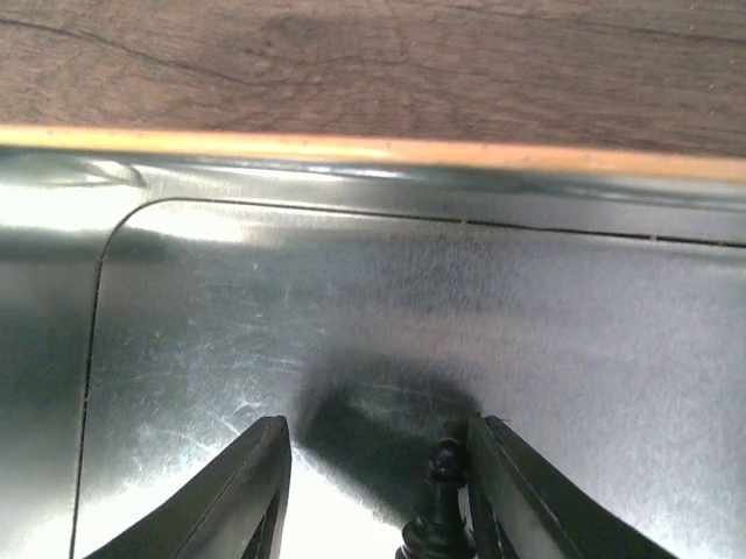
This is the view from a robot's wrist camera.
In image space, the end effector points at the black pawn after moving down.
